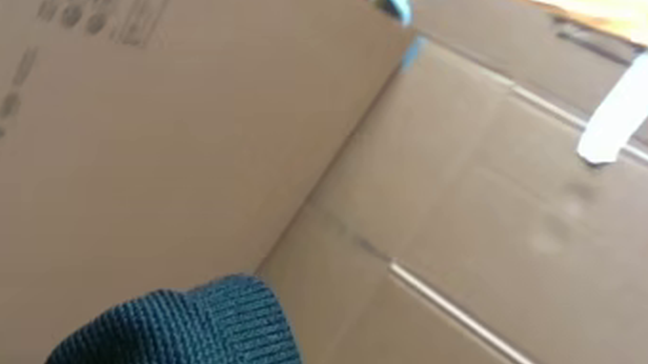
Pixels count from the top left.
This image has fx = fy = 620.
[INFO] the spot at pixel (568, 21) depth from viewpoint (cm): 89.4
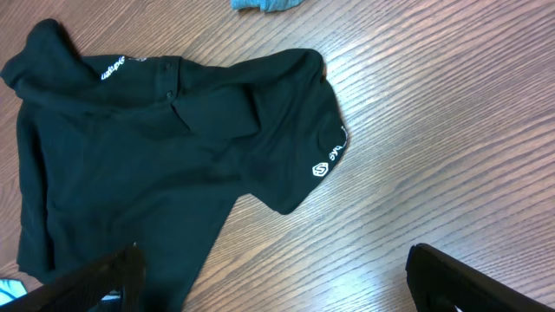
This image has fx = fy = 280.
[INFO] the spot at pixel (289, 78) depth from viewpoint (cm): 33.0
